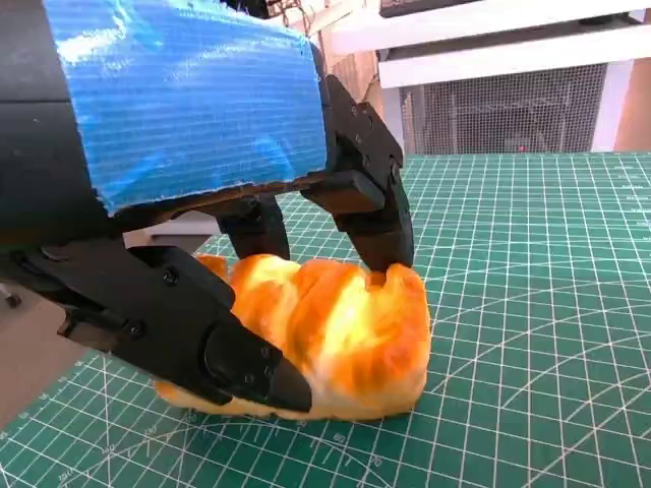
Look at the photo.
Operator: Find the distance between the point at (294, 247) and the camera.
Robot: 25.5 cm
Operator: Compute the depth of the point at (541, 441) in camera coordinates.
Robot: 12.9 cm
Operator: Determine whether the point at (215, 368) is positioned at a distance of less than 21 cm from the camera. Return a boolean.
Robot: true
